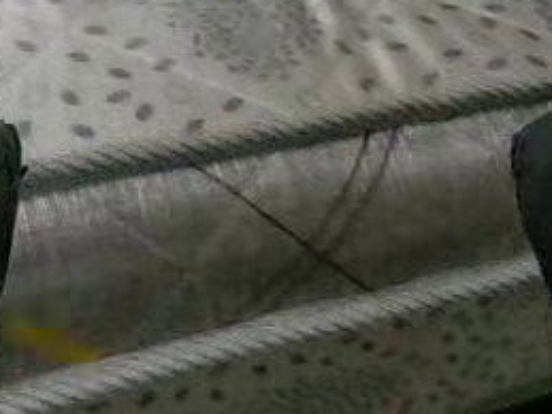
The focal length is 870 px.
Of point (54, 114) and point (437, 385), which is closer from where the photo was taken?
point (54, 114)

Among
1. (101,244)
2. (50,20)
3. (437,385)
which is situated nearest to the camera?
(101,244)

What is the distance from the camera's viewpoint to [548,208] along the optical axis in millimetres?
102

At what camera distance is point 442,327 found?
1.178ft

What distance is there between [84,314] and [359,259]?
0.323 ft

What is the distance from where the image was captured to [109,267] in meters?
0.28

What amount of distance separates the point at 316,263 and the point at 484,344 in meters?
0.11

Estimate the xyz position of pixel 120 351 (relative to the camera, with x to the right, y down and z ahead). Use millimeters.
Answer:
(-52, 47, 296)

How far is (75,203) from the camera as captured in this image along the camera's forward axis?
27.5 centimetres

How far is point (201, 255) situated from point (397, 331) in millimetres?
96

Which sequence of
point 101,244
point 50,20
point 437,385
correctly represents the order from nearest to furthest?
point 101,244 < point 50,20 < point 437,385

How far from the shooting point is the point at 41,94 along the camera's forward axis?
29.8 centimetres

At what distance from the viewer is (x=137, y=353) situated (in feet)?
0.98

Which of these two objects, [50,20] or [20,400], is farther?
[50,20]

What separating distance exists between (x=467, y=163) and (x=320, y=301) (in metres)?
0.07

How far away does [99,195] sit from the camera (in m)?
0.28

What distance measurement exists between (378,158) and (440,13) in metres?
0.09

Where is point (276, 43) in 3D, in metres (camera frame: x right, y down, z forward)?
(0.000, -0.063, 0.334)

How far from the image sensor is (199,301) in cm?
30.0

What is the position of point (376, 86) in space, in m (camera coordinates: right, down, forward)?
(0.038, -0.046, 0.327)

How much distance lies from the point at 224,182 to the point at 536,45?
150 millimetres

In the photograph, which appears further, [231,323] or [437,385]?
[437,385]

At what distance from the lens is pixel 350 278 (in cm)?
32.0
